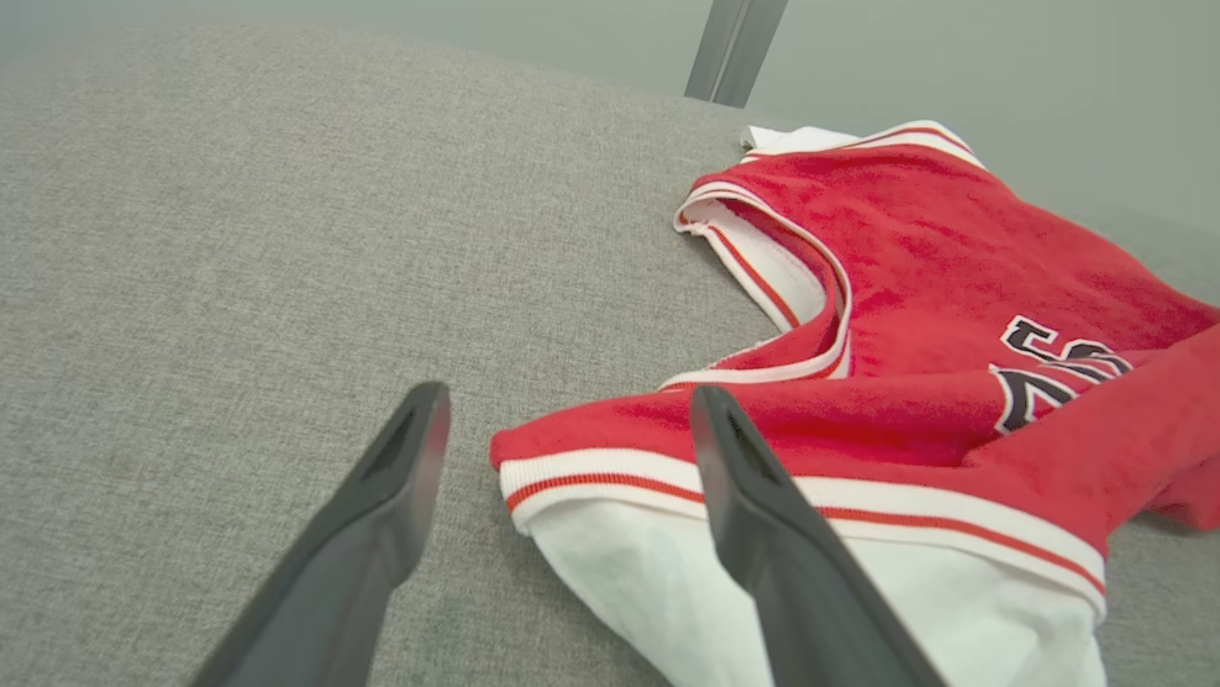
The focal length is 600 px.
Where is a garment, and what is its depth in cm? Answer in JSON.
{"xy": [999, 398], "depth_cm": 17.6}
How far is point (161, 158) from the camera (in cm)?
25.3
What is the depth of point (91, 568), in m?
0.15
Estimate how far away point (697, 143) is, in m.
0.33
